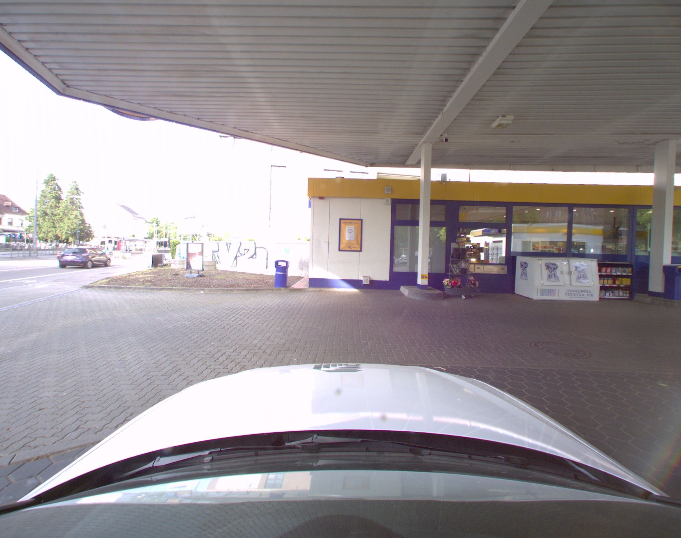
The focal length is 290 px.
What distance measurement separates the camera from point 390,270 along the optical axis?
30.9ft

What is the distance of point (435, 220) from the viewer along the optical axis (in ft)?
30.7

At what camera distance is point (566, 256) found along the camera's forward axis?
30.5 ft

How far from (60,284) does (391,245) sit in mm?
14688

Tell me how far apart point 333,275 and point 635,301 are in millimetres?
8759

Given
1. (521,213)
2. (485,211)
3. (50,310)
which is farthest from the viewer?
(521,213)

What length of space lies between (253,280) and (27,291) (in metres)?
8.19

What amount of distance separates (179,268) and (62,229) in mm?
64736

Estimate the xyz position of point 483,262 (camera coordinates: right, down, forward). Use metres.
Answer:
(4.60, -0.22, 9.44)

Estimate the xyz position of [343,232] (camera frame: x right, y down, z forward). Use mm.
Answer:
(74, -1179, 9326)

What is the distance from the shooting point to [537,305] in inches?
303

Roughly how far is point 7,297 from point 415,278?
13.2 metres

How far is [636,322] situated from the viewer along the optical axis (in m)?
6.31

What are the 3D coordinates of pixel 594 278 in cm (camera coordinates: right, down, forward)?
(725, 25, 847)

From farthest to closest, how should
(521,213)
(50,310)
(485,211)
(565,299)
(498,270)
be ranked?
(521,213) → (485,211) → (498,270) → (565,299) → (50,310)

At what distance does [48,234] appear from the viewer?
5956 cm

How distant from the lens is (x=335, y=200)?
9.26 m

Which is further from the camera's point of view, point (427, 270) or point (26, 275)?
point (26, 275)

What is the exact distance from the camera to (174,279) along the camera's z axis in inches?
469

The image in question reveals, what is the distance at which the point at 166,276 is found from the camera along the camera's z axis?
13203 mm

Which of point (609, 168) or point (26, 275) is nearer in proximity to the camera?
point (609, 168)

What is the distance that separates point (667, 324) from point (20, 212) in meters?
106

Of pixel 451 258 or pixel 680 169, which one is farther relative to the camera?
pixel 680 169
